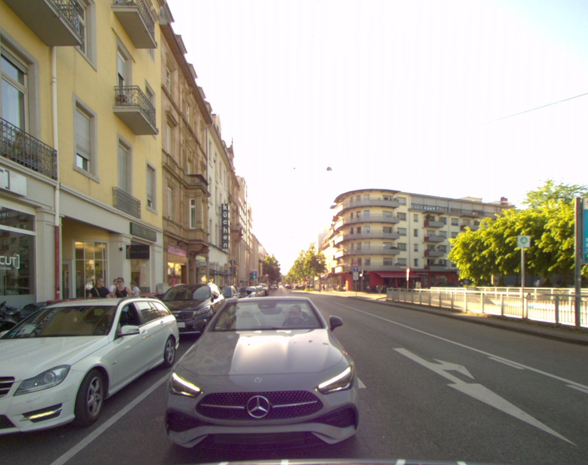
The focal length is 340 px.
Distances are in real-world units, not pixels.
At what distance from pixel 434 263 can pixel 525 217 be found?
38419mm

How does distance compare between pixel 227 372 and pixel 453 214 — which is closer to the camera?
pixel 227 372

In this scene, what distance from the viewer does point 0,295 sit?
437 inches

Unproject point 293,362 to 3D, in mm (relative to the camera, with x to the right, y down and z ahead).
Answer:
(-11, 1301, 3292)

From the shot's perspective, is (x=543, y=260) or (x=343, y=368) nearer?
(x=343, y=368)

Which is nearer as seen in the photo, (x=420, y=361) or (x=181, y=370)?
(x=181, y=370)

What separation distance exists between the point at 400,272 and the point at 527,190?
75.7ft

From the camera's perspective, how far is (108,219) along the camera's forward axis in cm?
1330

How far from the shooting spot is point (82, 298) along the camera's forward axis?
15024 mm

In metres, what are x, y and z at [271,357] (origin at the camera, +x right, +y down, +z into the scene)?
(-0.24, 1.27, 3.33)

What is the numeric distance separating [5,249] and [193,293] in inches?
246

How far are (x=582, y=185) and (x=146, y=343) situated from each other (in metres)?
55.3

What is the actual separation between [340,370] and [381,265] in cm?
5898

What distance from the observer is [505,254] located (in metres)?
29.4

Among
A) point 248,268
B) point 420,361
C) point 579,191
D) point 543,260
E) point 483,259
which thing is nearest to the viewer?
point 420,361

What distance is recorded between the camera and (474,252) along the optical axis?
3299 centimetres

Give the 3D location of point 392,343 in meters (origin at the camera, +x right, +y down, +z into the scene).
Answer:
(2.64, 3.00, 8.98)

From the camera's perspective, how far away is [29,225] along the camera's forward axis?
9.49 meters

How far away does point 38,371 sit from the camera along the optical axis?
3.45 m

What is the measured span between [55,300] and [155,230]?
847 cm

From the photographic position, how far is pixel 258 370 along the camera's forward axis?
119 inches

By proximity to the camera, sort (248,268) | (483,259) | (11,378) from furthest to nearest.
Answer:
(248,268) → (483,259) → (11,378)

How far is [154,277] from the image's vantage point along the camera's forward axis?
57.9ft
